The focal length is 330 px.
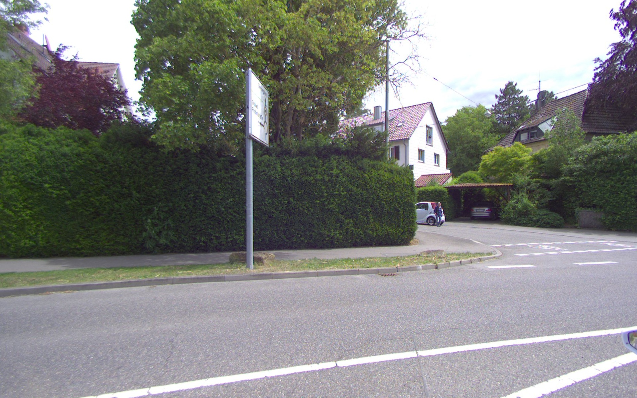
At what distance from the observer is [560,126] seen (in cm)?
2376

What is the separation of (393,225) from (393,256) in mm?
3071

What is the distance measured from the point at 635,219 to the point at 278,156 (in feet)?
67.9

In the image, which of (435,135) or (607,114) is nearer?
(607,114)

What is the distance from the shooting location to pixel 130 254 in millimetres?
9868

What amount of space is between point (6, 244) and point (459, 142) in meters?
55.5

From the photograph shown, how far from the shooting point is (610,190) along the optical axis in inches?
753

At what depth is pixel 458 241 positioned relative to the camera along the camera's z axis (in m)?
13.3

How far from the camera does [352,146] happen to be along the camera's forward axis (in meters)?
12.7

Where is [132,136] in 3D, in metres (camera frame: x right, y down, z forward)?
(-6.29, -2.09, 10.94)

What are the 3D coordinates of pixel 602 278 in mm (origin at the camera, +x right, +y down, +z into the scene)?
(5954, 1563, 6906)

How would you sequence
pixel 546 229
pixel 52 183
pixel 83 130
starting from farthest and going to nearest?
pixel 546 229 → pixel 83 130 → pixel 52 183

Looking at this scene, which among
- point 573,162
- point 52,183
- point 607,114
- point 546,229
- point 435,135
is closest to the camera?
point 52,183

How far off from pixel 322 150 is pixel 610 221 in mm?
18507

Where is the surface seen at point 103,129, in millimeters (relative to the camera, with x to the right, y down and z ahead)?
(-8112, -2593, 12182)

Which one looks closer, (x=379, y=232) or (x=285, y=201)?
(x=285, y=201)

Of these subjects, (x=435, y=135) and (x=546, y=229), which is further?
(x=435, y=135)

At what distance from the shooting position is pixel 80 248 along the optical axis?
31.9 ft

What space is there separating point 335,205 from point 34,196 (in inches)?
363

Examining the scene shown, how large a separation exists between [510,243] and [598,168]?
12375 mm

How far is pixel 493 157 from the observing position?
1026 inches

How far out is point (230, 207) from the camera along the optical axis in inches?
431

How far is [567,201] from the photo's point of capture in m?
21.5
